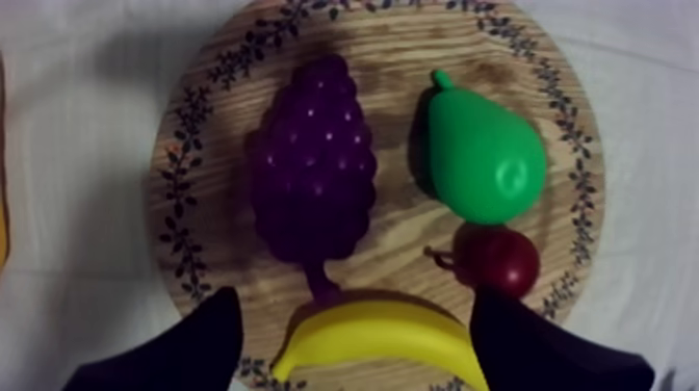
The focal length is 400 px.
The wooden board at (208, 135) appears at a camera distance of 24.1 centimeters.
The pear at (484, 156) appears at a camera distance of 20.8 centimeters.
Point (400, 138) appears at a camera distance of 26.0 centimeters.
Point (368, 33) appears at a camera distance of 24.5 centimeters.
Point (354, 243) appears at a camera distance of 22.7 centimeters.
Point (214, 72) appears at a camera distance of 23.5 centimeters.
